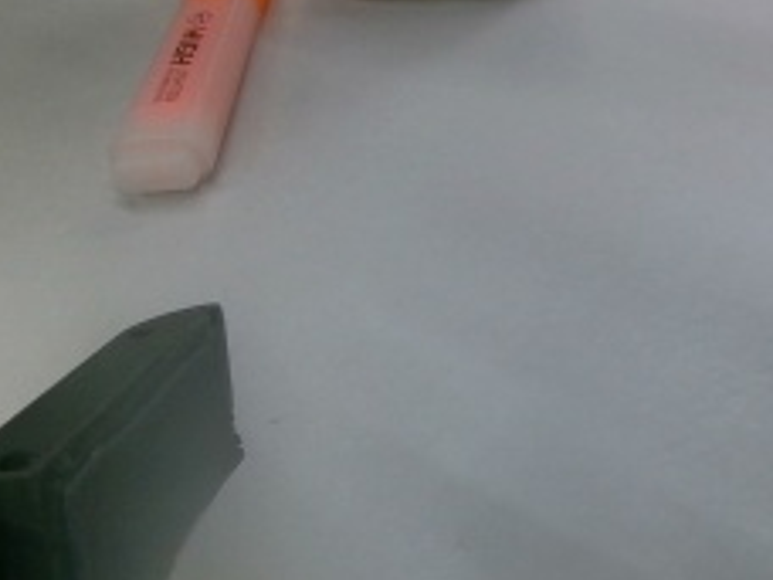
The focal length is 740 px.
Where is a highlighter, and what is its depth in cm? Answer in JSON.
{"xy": [171, 140], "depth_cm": 18.0}
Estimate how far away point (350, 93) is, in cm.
21.2
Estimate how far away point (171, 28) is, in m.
0.21
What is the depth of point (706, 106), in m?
0.20
